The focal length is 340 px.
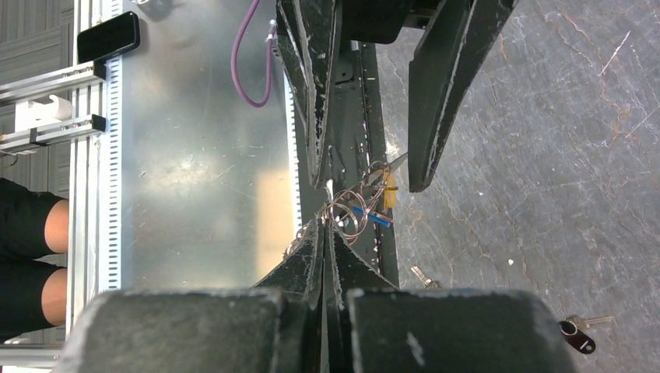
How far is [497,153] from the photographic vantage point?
465 mm

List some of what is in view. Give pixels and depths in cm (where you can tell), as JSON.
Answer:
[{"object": "black-capped key", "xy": [576, 336], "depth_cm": 41.5}, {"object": "yellow-capped key", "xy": [386, 191]}]

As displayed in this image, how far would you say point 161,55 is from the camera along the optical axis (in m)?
0.635

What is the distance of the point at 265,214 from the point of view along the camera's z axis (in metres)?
0.543

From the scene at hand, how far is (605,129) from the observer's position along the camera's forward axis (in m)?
0.435

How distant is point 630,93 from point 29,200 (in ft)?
3.936

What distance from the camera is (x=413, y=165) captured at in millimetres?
151

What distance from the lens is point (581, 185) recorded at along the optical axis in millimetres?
434

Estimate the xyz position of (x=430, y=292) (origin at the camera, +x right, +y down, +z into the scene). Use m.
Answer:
(0.010, 0.011, 0.034)

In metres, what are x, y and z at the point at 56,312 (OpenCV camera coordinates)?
(-0.634, 0.293, 0.774)

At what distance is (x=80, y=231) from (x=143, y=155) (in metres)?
0.199

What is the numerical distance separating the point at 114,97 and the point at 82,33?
16.4cm

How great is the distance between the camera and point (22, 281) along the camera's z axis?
78.4 cm

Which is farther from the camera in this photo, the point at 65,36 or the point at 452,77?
the point at 65,36

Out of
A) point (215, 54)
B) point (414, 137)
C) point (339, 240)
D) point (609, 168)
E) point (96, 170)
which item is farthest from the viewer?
point (96, 170)

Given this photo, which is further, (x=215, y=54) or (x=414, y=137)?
(x=215, y=54)

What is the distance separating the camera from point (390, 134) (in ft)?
1.665

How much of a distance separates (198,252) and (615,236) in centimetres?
60.4
